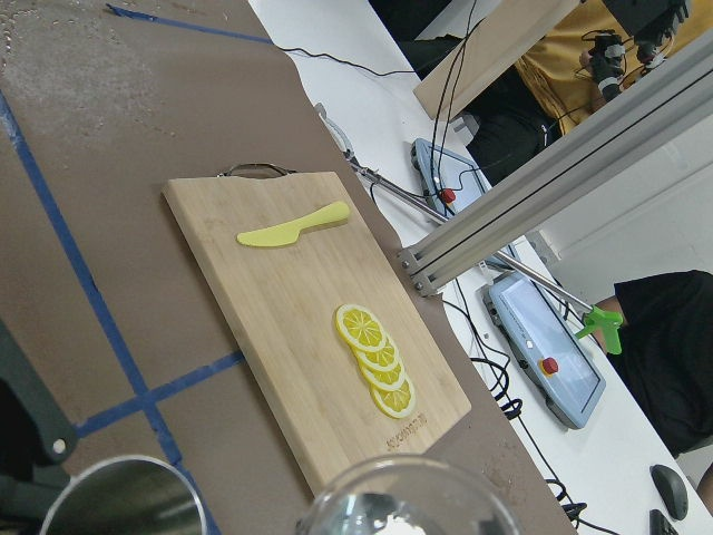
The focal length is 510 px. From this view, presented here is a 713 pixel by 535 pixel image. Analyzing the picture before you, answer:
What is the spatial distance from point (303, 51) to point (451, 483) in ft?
3.10

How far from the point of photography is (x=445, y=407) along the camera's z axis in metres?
0.55

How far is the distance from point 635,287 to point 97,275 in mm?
1485

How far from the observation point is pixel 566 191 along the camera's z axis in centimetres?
52.9

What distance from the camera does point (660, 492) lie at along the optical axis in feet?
3.44

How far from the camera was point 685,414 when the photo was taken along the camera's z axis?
140.8 cm

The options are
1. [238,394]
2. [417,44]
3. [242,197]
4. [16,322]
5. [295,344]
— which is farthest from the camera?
[417,44]

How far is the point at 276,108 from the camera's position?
2.186 feet

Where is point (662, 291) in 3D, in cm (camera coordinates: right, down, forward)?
(84.7, 7.2, 143.1)

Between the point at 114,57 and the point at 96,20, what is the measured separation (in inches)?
1.98

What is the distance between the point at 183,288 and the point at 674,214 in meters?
2.25

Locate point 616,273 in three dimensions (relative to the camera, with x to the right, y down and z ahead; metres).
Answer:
(1.161, 0.035, 2.309)

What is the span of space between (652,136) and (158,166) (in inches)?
18.22

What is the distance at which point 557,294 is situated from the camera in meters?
1.05

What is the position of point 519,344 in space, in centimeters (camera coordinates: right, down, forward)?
(29.2, 14.3, 93.0)

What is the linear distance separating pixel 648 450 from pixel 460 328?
0.60 meters

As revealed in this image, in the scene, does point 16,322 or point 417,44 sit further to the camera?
point 417,44

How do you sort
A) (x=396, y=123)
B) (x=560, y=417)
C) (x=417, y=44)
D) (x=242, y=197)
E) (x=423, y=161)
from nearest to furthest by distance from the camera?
(x=242, y=197), (x=560, y=417), (x=423, y=161), (x=396, y=123), (x=417, y=44)

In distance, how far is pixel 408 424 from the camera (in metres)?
0.51

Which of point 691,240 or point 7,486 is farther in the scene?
point 691,240

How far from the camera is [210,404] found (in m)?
0.40

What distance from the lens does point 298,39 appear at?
102.9 cm
